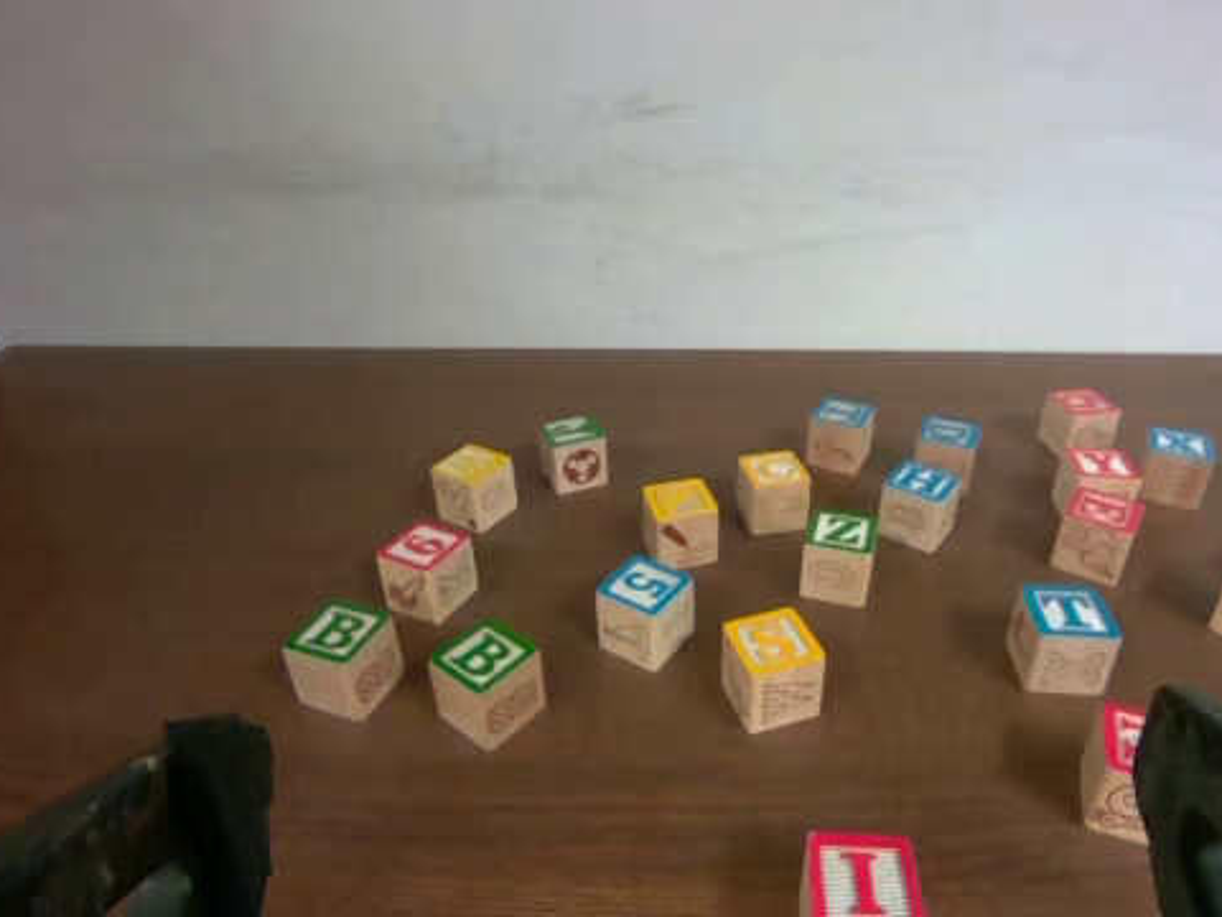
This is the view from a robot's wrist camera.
1. How much distance separates the camera from the cube at (339,653)? Use cm. Leave out the unit.
30.4
2. 6.5 cm: is the cube at (339,653) wider than that? Answer yes or no.
No
